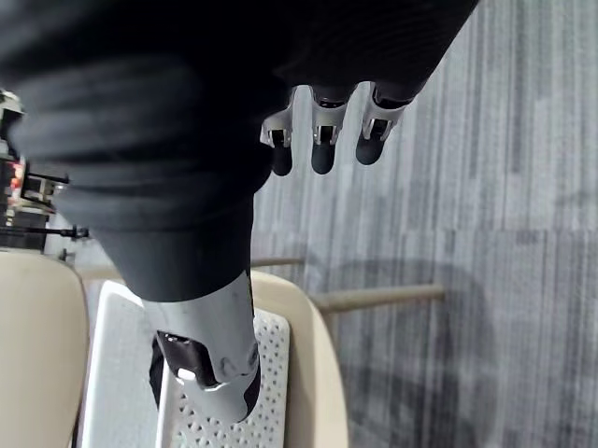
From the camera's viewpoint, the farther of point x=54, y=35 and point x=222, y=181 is point x=222, y=181.
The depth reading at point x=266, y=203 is 1098 mm.
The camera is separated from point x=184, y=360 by 82 mm.
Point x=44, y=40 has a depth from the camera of 35 mm.
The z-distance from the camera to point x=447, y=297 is 592 mm.
